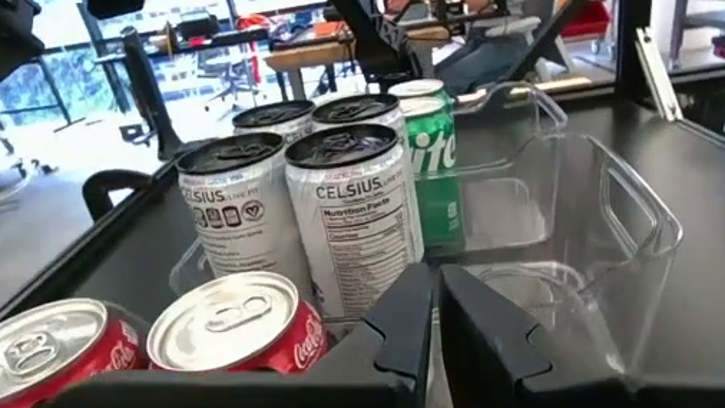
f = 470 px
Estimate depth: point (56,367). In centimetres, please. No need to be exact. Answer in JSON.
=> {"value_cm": 18}
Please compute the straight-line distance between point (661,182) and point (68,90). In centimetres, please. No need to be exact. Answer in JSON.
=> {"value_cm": 452}
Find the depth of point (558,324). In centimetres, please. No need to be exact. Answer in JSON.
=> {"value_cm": 31}
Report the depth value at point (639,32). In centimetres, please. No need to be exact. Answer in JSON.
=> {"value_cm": 71}
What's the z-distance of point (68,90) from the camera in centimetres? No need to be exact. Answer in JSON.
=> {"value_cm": 396}
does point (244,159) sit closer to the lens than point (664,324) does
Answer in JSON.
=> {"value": true}
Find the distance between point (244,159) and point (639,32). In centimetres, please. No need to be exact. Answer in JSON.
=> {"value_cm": 73}
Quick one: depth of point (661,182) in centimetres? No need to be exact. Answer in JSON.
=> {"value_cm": 48}
